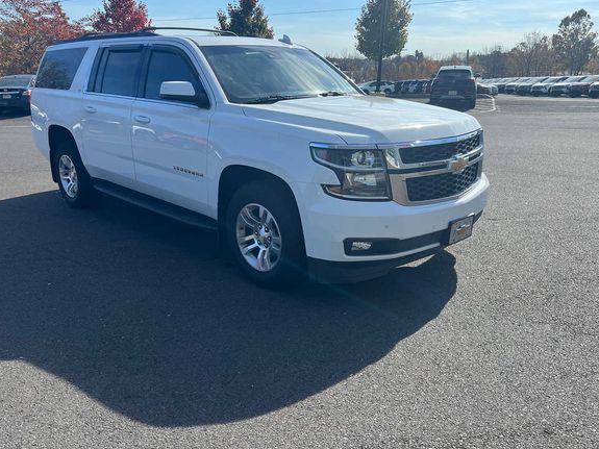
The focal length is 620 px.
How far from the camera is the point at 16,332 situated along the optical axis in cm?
434

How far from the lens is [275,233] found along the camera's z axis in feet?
16.0

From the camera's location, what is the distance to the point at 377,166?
4.36 meters

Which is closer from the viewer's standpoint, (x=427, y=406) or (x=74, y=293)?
(x=427, y=406)

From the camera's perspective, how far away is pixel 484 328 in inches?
172

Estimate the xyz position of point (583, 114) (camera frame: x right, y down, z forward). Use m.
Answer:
(11.68, -4.54, 25.47)

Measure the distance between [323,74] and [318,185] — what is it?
2.42 metres

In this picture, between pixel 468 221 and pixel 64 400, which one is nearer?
pixel 64 400

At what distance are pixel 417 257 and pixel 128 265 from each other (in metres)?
2.70

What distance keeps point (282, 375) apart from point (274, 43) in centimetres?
400

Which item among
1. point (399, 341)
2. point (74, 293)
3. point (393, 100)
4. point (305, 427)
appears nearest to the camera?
point (305, 427)

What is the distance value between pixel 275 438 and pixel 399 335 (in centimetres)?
142

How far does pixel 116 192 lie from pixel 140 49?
1582 millimetres

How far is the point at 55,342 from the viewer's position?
4203mm

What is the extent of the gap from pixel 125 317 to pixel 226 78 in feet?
7.47

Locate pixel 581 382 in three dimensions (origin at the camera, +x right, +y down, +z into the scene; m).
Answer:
(1.64, 0.92, 3.63)

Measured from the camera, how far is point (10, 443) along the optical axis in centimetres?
311

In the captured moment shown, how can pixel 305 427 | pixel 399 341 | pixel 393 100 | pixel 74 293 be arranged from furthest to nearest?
pixel 393 100 > pixel 74 293 > pixel 399 341 > pixel 305 427

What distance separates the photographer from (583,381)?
3647 mm

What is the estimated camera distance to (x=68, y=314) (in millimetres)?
4654

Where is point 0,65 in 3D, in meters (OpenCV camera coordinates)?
(-15.98, -8.52, 33.03)

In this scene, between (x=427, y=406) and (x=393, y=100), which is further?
(x=393, y=100)

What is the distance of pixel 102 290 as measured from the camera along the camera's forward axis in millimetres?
5117
